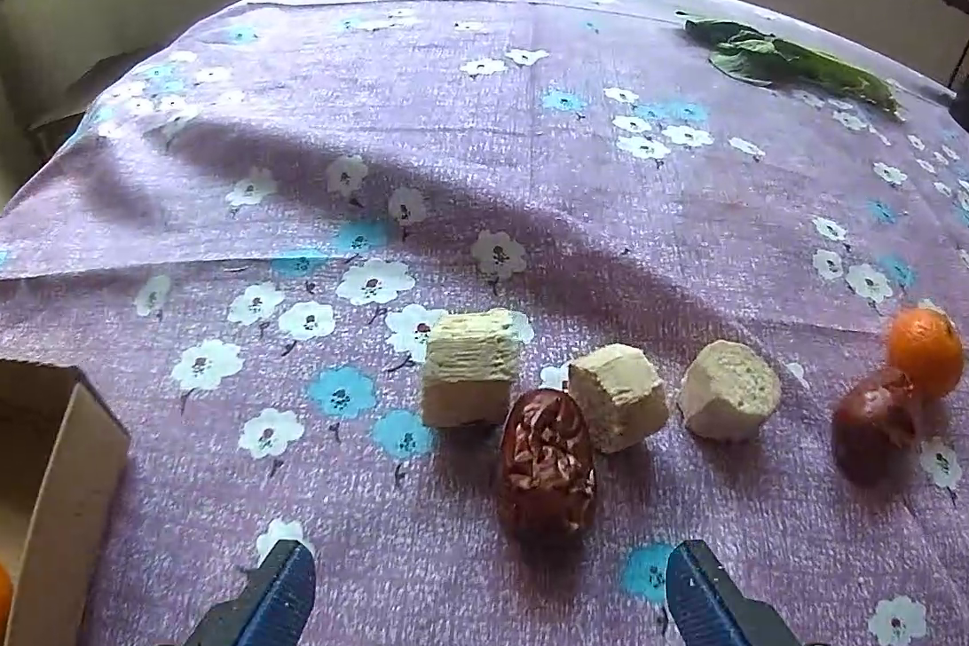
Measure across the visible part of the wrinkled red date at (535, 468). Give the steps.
True size ≈ 2.5 cm
Edge pixels: (499, 468), (595, 468)
Size in pixels = 595 − 499 = 96 px
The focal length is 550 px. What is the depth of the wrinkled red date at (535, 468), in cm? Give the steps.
Depth = focal length × true size ÷ size in pixels = 550 × 2.5 ÷ 96 = 14.3 cm
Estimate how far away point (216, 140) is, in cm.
23.2
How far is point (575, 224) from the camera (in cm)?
18.4
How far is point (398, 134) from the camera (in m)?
0.247
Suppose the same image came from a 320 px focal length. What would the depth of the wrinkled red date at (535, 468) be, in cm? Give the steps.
Depth = focal length × true size ÷ size in pixels = 320 × 2.5 ÷ 96 = 8.3 cm
